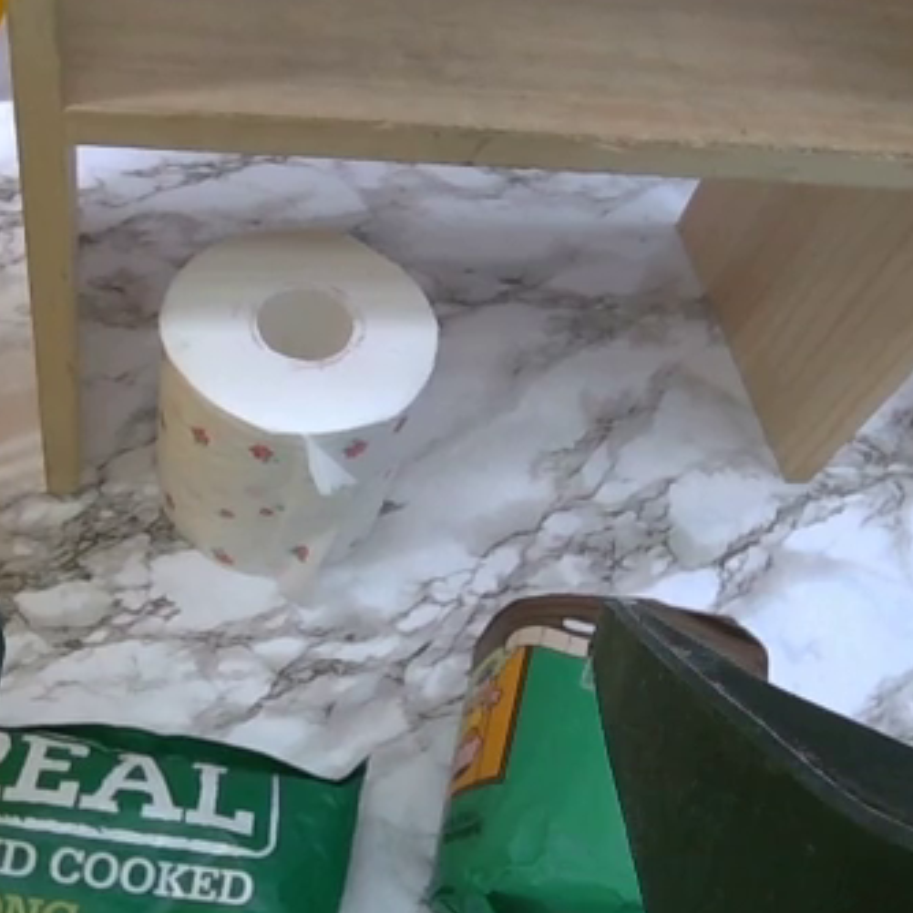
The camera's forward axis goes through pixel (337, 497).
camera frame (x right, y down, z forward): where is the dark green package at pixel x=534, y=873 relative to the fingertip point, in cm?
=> [6.9, 10.1, 19.1]
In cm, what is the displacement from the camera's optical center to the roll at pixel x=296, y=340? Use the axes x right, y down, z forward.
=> [-1.7, -6.4, 43.5]
